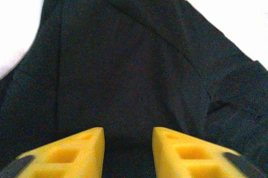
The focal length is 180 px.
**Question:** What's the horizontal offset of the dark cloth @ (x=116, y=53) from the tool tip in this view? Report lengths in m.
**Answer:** 0.012 meters to the left

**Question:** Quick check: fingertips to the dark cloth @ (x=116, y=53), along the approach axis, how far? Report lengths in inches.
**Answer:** 4.3 inches

